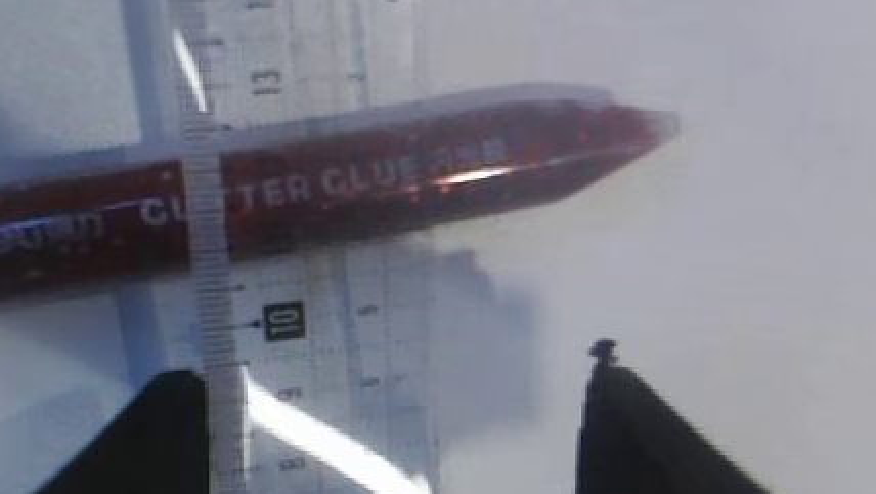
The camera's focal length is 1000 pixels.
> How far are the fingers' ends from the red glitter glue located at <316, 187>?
32 mm
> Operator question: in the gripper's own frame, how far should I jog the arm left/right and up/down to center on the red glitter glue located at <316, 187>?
10 mm to the left, 28 mm up
